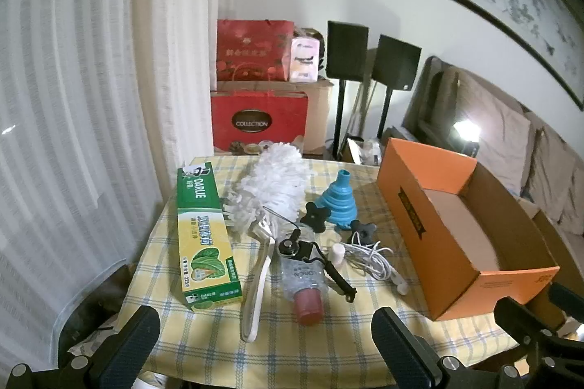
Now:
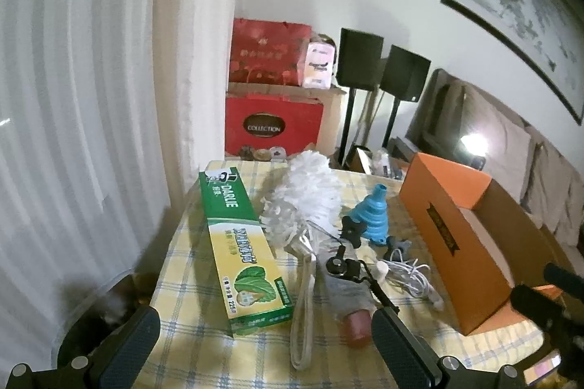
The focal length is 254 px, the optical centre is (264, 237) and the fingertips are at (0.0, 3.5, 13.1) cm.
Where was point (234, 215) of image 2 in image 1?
[201, 204]
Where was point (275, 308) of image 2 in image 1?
[223, 283]
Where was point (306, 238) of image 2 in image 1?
[265, 223]
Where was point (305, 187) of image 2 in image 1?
[266, 177]
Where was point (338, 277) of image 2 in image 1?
[289, 257]
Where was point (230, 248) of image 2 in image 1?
[192, 233]
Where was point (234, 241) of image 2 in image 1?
[196, 227]
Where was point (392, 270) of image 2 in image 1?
[353, 252]
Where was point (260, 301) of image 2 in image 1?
[210, 277]
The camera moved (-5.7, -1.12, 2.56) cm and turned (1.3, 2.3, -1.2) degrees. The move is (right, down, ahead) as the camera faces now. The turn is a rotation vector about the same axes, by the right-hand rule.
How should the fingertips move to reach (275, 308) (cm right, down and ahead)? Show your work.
Same point in image 1: (223, 283)
Lens distortion: small
With the camera's turn undone = (223, 283) rotated by (-1.3, -2.3, 1.2) degrees = (211, 288)
Shift in x = 211 − 275 = -64 px
Pixels from centre = 211 − 264 = -53 px
Depth = (focal length × move right − pixels from centre × move ahead) / shift = (254 × (-5.7) − (-53) × 2.56) / (-64) = (-1447.8 − (-135.68)) / (-64) = -1312.12 / (-64) = 20.5 cm
Right of the camera ≈ 0.9 cm
Down from the camera ≈ 6.0 cm
Offset = (right, down, depth) − fingertips = (0.9, 6.0, 20.5) − (0.0, 3.5, 13.1) = (0.9, 2.5, 7.4) cm
Would the fingertips close on that exact spot? no
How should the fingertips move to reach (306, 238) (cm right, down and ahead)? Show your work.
Same point in image 1: (265, 223)
Lens distortion: small
With the camera's turn undone = (265, 223) rotated by (-1.3, -2.3, 1.2) degrees = (255, 229)
Shift in x = 255 − 306 = -51 px
Pixels from centre = 255 − 264 = -9 px
Depth = (focal length × move right − pixels from centre × move ahead) / shift = (254 × (-5.7) − (-9) × 2.56) / (-51) = (-1447.8 − (-23.04)) / (-51) = -1424.76 / (-51) = 27.9 cm
Right of the camera = (x − centre x) × depth / focal length = (306 − 264) × 27.9 / 254 = 4.6 cm
Down from the camera = (y − centre y) × depth / focal length = (238 − 237) × 27.9 / 254 = 0.1 cm
Offset = (right, down, depth) − fingertips = (4.6, 0.1, 27.9) − (0.0, 3.5, 13.1) = (4.6, -3.4, 14.8) cm
Would the fingertips close on that exact spot? no
